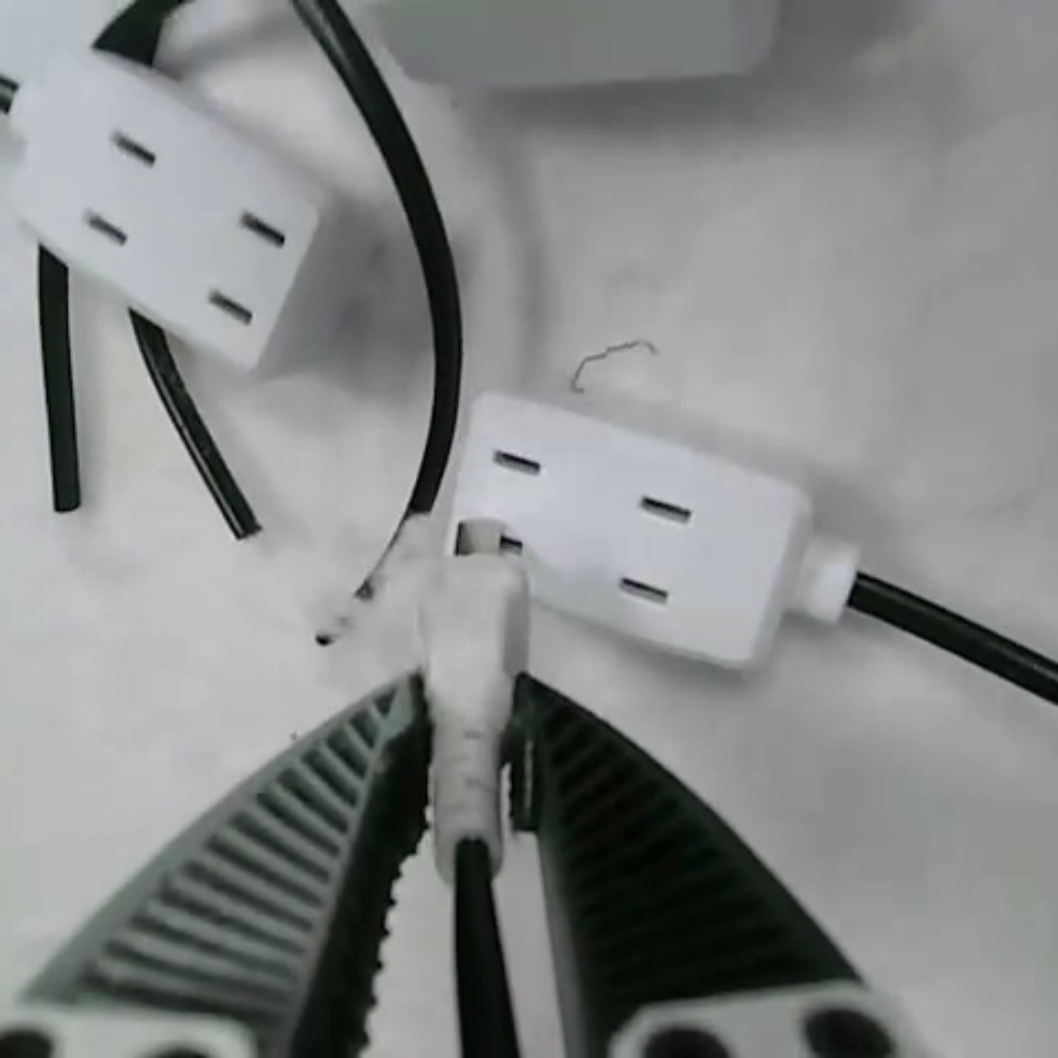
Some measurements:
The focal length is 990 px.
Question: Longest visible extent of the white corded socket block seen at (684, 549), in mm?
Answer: 58 millimeters.

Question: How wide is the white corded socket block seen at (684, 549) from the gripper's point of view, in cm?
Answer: 2.9 centimeters.

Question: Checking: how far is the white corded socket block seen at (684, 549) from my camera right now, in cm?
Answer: 13.9 centimeters.

